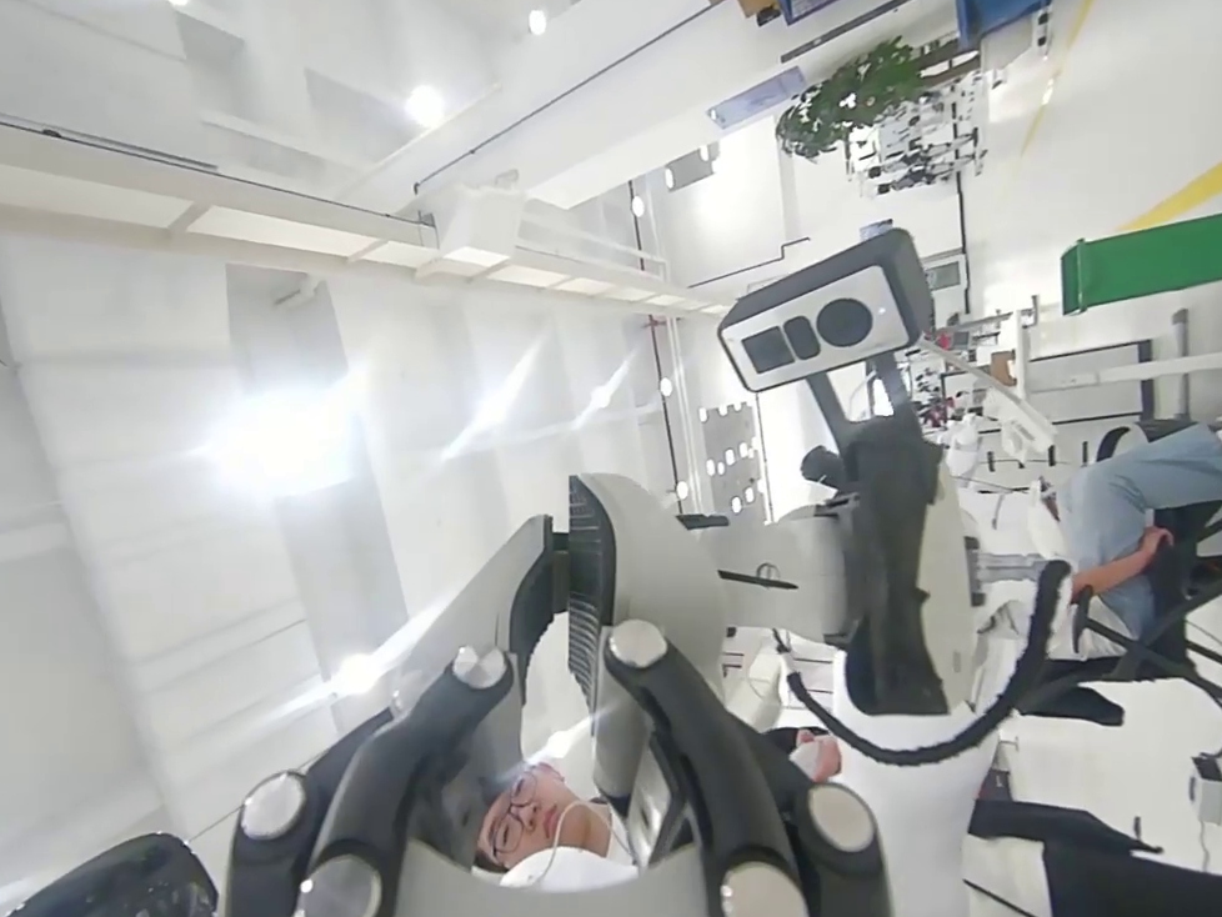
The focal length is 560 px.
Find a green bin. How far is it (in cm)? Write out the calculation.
Pixel: (1188, 239)
Opposite edges: (1162, 226), (1176, 290)
Size in the image = √((1176 − 1162)² + (290 − 226)²) = 66 px
Real size ≈ 20.9 cm
Distance = focal length × real size / size in the image = 560 × 20.9 / 66 = 177.3 cm
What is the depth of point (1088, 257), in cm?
187.9
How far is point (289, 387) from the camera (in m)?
4.73
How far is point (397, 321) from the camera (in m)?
5.25
